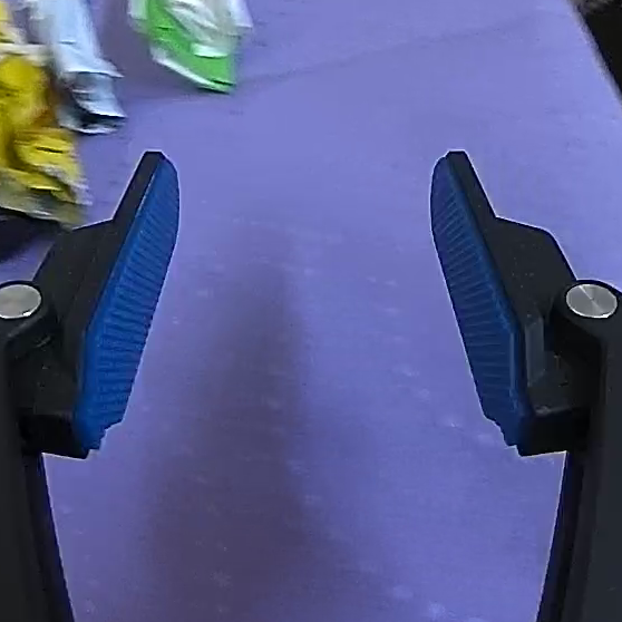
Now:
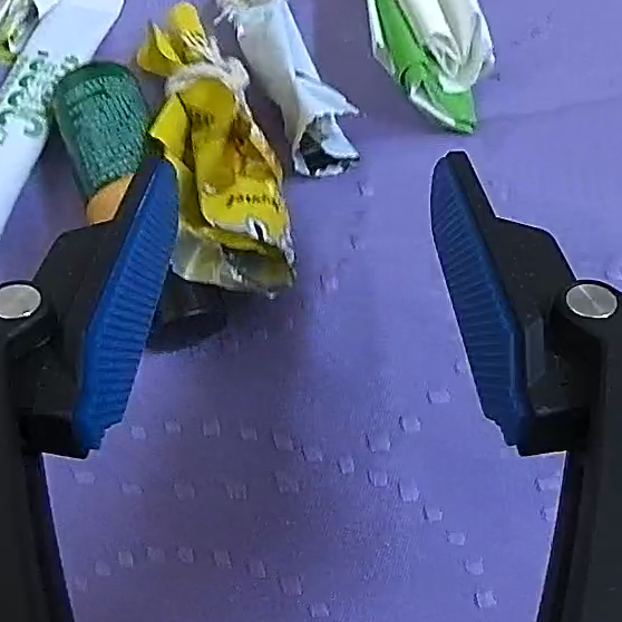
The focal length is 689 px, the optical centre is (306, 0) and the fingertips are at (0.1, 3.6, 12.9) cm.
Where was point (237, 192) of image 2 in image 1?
[41, 145]
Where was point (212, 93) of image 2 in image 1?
[18, 67]
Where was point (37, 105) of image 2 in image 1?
out of view
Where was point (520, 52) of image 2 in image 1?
[285, 20]
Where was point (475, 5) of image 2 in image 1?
out of view
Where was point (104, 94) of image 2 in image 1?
out of view
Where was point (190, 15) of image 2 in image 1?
out of view
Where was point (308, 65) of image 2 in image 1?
[84, 39]
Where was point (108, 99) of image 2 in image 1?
out of view
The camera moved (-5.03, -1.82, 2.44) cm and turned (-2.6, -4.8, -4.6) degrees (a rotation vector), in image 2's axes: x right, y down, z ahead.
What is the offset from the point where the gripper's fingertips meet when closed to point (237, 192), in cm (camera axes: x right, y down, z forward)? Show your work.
Same point in image 1: (41, 145)
Lens distortion: too large to triangulate
Depth ~ 13.7 cm
Right of the camera = (x - centre x) * depth / focal length = (237 - 306) * 13.7 / 689 = -1.4 cm
Down from the camera = (y - centre y) * depth / focal length = (192 - 0) * 13.7 / 689 = 3.8 cm
Offset = (right, down, depth) - fingertips = (-1.4, 3.8, 13.7) - (0.1, 3.6, 12.9) = (-1.5, 0.2, 0.8) cm
If I closed now, would that point be between the fingertips? maybe
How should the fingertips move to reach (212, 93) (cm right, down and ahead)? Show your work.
Same point in image 1: (18, 67)
Lens distortion: too large to triangulate
Depth ~ 15.7 cm
Right of the camera = (x - centre x) * depth / focal length = (212 - 306) * 15.7 / 689 = -2.1 cm
Down from the camera = (y - centre y) * depth / focal length = (93 - 0) * 15.7 / 689 = 2.1 cm
Offset = (right, down, depth) - fingertips = (-2.1, 2.1, 15.7) - (0.1, 3.6, 12.9) = (-2.2, -1.5, 2.8) cm
If I closed now, would that point be between the fingertips? no
